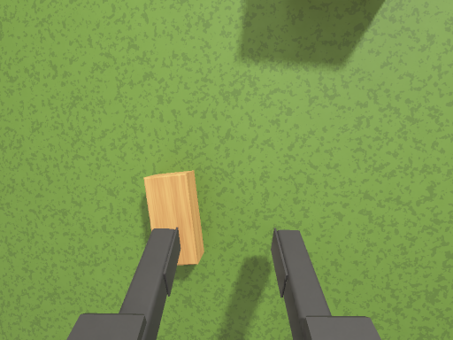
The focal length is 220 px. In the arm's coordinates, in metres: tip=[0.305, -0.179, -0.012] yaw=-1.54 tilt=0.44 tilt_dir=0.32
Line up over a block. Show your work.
Block: pixel (177, 210)
Going straight down, the gripper lands at: (230, 224)
Offset right in the image ~ -0.032 m
Offset up in the image ~ 0.014 m
Image right, in the arm's axes = (cos(yaw), sin(yaw)) = (cos(-1.54), sin(-1.54)) = (0.031, -1.000)
Image up, in the arm's axes = (-sin(yaw), cos(yaw)) = (1.000, 0.031)
Move = offset right * image right + offset up * image up = -0.032 * (0.031, -1.000) + 0.014 * (1.000, 0.031) = (0.013, 0.032) m
Target = tip + move = (0.305, -0.179) + (0.013, 0.032) = (0.318, -0.147) m
Length of the move = sqrt(0.013**2 + 0.032**2) = 0.035 m
Lined up before the move (within 0.02 m)? 0.035 >= 0.02, so no
